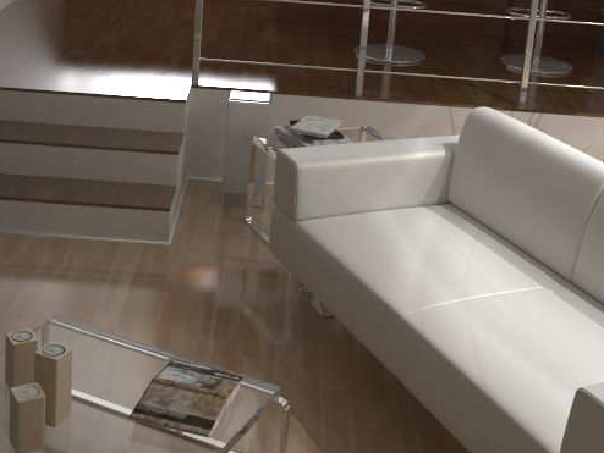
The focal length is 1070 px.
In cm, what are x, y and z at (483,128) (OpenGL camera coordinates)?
(64, 34, -376)

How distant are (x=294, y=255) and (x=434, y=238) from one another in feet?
1.57

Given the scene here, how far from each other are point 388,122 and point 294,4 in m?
1.39

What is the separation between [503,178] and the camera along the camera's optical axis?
3.62 meters

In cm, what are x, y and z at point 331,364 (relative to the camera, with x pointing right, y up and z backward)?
(10, -44, -359)

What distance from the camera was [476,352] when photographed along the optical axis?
2918 millimetres

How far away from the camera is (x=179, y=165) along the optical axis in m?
4.55

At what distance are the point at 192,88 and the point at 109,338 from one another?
1.99 meters

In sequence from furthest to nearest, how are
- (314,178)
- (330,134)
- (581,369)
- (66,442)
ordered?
(330,134)
(314,178)
(581,369)
(66,442)

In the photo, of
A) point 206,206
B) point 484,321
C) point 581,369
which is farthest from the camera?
point 206,206

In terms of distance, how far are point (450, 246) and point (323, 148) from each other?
58 cm

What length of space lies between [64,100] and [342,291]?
185 cm

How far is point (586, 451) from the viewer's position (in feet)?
7.97

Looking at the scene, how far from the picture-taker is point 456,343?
296 centimetres

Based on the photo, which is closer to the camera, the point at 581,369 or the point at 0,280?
the point at 581,369

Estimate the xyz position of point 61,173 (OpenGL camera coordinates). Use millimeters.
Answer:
(-1003, 220, -4486)

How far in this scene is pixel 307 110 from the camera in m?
4.91

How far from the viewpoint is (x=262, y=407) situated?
2.86m

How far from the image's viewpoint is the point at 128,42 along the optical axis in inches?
217

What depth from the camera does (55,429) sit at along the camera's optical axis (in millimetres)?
2697

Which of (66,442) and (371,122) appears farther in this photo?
(371,122)

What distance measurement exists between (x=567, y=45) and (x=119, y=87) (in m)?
2.75

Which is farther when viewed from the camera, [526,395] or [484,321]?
[484,321]
